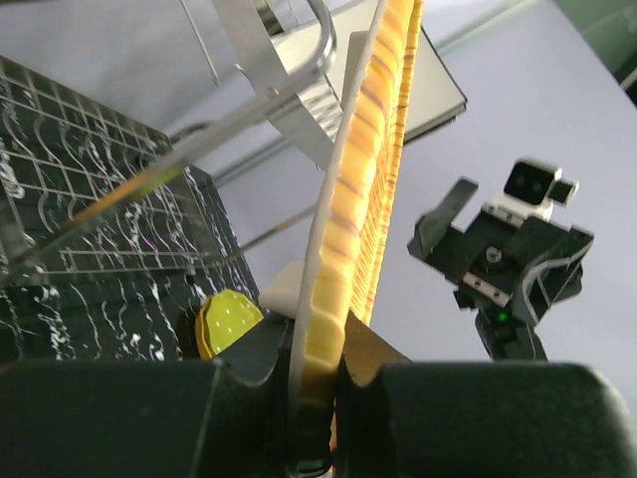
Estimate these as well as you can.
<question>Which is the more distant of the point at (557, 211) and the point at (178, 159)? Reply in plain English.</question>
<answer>The point at (557, 211) sits farther back.</answer>
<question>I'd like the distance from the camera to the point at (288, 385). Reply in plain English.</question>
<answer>It's 81 millimetres away.</answer>
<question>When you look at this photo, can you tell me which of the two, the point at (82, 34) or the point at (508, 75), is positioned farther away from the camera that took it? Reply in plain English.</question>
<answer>The point at (508, 75), by depth.</answer>
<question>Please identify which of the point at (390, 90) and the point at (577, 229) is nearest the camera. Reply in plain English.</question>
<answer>That would be the point at (390, 90).</answer>
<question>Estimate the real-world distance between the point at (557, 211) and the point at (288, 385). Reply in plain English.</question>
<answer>My estimate is 934 millimetres.</answer>
